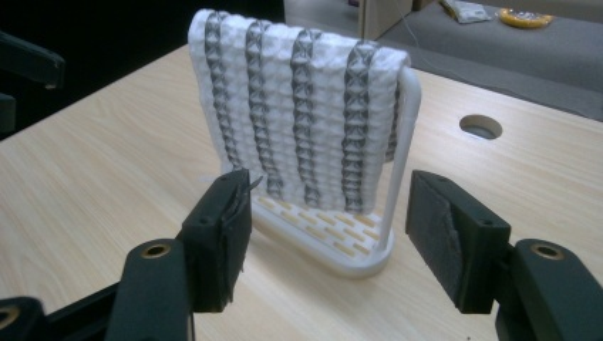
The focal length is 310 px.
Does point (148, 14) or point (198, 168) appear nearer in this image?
point (198, 168)

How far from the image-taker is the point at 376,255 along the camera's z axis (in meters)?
0.260

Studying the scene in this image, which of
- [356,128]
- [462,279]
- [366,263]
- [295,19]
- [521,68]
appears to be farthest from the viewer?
[295,19]

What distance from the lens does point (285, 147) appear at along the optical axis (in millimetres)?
217

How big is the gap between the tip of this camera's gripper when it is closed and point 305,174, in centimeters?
11.8

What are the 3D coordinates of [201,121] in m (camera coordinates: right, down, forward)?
(-0.142, -0.072, 0.444)

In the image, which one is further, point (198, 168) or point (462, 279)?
point (198, 168)

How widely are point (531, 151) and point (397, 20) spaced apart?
1.818 metres

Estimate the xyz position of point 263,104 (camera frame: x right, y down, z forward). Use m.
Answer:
(-0.023, -0.043, 0.199)

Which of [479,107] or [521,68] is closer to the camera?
[479,107]

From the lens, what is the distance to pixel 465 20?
185.5cm

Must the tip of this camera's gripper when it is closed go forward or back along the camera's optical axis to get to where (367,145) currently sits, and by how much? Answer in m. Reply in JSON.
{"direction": "forward", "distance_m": 0.071}

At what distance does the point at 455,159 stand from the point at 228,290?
343 mm

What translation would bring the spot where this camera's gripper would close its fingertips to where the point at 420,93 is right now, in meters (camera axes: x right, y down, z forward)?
(0.050, -0.047, 0.039)

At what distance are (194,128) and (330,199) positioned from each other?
0.886 feet

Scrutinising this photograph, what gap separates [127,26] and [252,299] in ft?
3.986

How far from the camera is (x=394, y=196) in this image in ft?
0.681

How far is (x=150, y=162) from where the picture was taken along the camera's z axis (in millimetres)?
396

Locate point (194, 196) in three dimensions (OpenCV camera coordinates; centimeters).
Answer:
(-12.1, 2.9, 35.2)

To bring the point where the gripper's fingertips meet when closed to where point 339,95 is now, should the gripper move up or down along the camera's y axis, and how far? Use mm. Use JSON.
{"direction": "up", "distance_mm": 49}

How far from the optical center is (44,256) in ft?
1.040

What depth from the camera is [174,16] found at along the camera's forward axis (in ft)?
4.067

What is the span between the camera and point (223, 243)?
0.072 m

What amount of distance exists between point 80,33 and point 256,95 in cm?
115.0

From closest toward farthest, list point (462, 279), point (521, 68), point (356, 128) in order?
point (462, 279) < point (356, 128) < point (521, 68)

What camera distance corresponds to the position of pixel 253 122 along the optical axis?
216mm

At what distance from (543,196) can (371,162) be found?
0.236 metres
